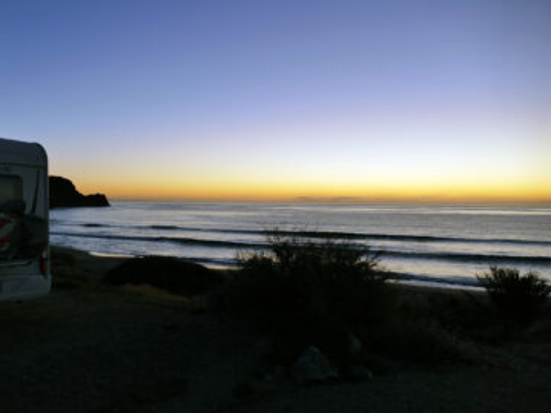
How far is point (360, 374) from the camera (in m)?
4.443
